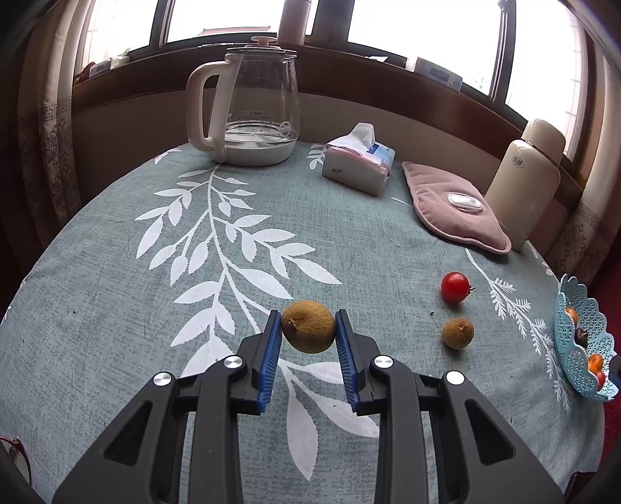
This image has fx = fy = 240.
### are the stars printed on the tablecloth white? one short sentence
the tablecloth has white leaves printed on it, not stars.

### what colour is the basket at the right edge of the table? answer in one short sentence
the basket is light blue.

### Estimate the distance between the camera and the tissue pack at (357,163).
0.309 meters

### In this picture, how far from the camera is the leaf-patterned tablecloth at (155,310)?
0.141 meters

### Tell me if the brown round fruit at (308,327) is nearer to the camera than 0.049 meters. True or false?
false

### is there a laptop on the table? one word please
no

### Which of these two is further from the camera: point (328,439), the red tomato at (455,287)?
the red tomato at (455,287)

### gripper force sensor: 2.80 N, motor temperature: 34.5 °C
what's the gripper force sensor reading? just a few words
2.80 N

